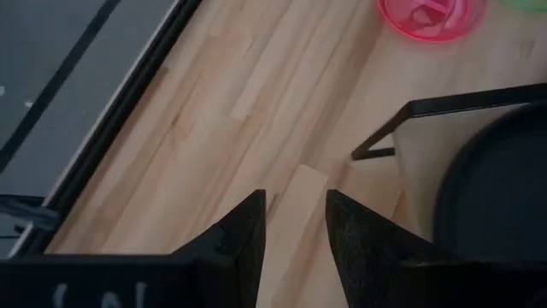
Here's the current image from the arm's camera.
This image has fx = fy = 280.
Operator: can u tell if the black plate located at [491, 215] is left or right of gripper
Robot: Right.
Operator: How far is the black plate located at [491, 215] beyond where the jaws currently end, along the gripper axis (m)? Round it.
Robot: 0.06 meters.
